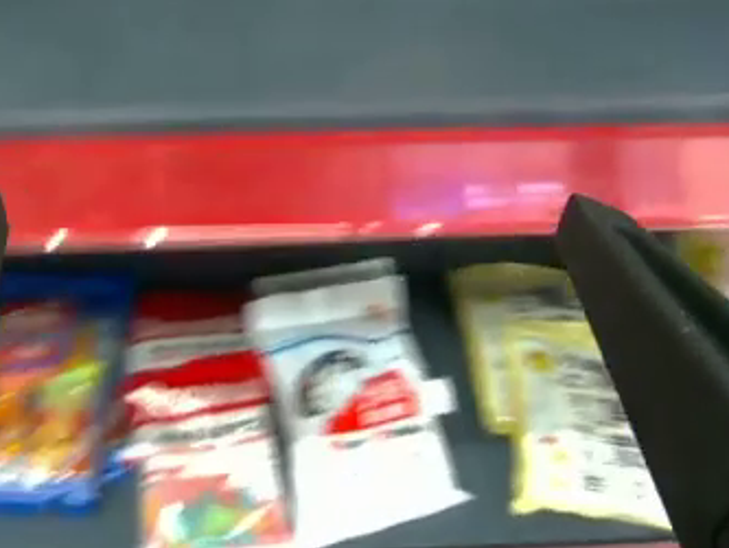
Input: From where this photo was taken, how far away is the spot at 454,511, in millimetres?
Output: Approx. 612 millimetres.
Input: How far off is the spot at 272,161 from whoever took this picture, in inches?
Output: Approx. 10.0 inches.
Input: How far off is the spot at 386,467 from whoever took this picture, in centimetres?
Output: Approx. 60.3 centimetres.
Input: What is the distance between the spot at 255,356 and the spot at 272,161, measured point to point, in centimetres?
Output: Approx. 40.1 centimetres.
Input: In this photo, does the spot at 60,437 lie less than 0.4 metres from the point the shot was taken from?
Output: No.
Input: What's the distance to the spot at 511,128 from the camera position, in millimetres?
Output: Approx. 274 millimetres.
